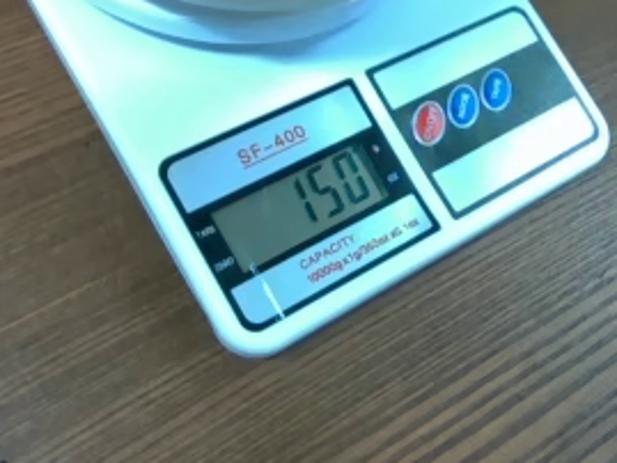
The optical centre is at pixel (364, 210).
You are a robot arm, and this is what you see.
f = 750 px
Operator: Tell me the coordinates of the display in the camera's frame of reference, where the axes are x right, y down, z forward, in centimetres.
Robot: (-1.2, -0.4, 22.3)
